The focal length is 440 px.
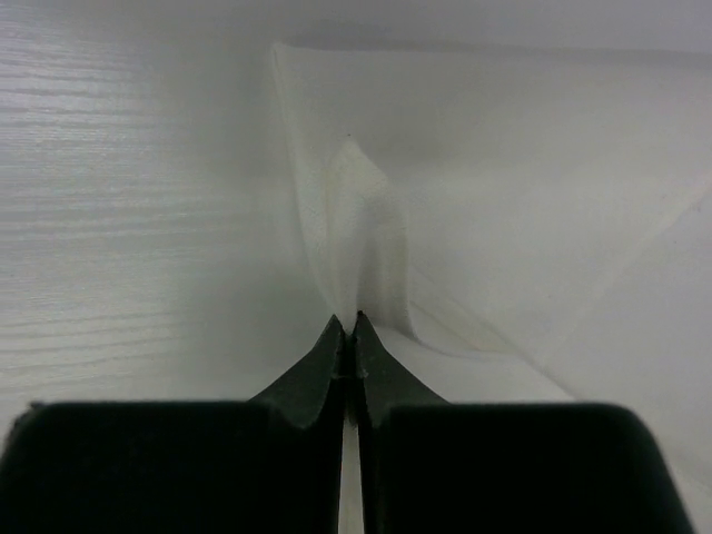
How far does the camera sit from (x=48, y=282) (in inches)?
5.17

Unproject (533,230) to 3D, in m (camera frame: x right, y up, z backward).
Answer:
(0.074, 0.015, -0.179)

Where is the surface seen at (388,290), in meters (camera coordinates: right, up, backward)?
(0.013, -0.008, -0.163)

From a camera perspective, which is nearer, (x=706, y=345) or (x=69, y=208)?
(x=69, y=208)

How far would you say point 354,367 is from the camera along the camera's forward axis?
0.105m

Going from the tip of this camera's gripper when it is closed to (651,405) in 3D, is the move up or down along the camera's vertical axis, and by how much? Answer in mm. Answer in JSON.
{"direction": "down", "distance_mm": 47}

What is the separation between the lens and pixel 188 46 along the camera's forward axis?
0.440 ft

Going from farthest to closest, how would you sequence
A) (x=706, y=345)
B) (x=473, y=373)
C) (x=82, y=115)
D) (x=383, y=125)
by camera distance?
(x=706, y=345)
(x=473, y=373)
(x=383, y=125)
(x=82, y=115)

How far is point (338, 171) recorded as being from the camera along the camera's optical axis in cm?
15.2

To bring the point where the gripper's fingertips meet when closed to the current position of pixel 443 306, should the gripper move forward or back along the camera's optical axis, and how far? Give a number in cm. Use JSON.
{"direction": "forward", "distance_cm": 2.0}

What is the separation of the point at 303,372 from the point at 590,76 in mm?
169

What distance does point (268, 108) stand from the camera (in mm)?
143

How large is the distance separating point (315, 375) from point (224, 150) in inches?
3.30

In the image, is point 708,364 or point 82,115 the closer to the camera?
point 82,115

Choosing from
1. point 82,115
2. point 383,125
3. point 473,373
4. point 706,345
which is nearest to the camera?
point 82,115

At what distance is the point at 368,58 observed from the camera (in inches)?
5.92

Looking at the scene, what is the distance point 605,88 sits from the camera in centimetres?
18.1

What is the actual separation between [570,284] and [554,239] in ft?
0.072

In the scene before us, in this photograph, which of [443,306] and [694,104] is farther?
[694,104]

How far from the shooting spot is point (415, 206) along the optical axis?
0.162 m

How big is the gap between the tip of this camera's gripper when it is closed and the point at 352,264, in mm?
23

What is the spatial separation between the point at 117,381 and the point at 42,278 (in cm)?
3.9

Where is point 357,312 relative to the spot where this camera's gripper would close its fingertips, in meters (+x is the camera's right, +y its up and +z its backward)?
(0.003, 0.005, -0.010)

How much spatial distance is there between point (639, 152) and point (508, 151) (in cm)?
6.8

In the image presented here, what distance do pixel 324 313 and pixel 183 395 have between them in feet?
0.182

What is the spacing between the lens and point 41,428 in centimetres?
3.4

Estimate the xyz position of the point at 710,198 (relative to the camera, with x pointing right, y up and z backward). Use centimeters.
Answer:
(17.1, 3.3, -20.6)
